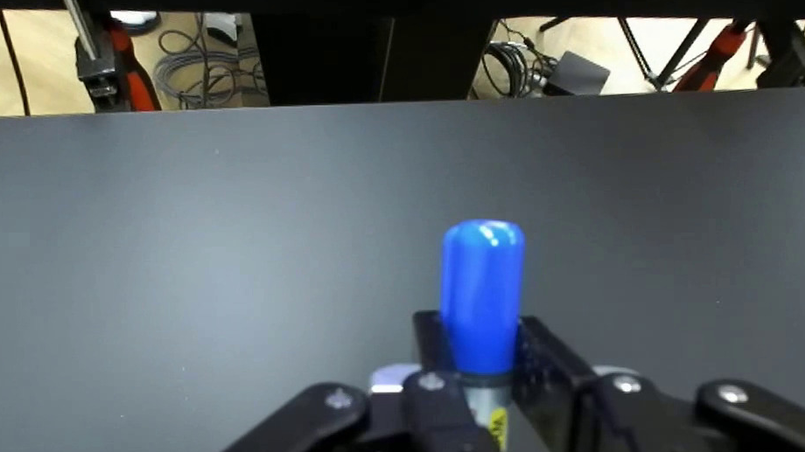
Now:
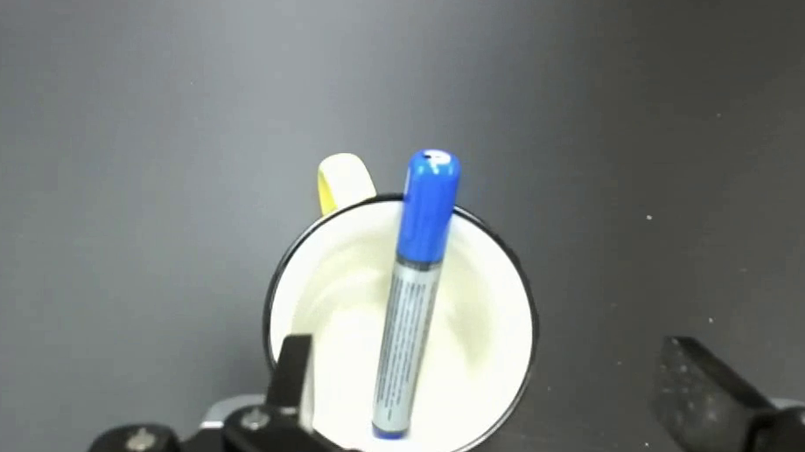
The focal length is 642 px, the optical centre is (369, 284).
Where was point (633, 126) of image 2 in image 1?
[645, 331]
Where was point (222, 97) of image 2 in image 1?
[220, 381]
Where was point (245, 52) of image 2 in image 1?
[237, 325]
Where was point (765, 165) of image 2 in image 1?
[780, 348]
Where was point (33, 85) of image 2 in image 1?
[3, 407]
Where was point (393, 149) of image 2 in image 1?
hidden
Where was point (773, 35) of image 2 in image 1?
[742, 217]
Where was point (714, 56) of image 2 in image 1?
[697, 247]
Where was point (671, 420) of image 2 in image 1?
on the gripper
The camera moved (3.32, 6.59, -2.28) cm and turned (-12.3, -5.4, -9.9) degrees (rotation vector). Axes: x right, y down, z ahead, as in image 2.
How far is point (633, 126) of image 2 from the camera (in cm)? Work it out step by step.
Same point in image 1: (645, 331)
Lens distortion: small
Without the rotation = (645, 331) rotated by (12.3, 5.4, 9.9) degrees = (719, 247)
Disparity in y = 247 - 126 = 121 px
Pixels from centre = 247 - 284 = -37 px
Depth = (focal length × move down - pixels from centre × move ahead) / disparity = (642 × 6.59 - (-37) × (-2.28)) / 121 = (4230.78 - 84.36) / 121 = 4146.42 / 121 = 34.3 cm
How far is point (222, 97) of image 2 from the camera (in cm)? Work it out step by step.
Same point in image 1: (220, 381)
Lens distortion: small
Without the rotation = (220, 381) rotated by (12.3, 5.4, 9.9) degrees = (281, 221)
Disparity in y = 221 - 97 = 124 px
Pixels from centre = 221 - 284 = -63 px
Depth = (focal length × move down - pixels from centre × move ahead) / disparity = (642 × 6.59 - (-63) × (-2.28)) / 124 = (4230.78 - 143.64) / 124 = 4087.14 / 124 = 33.0 cm
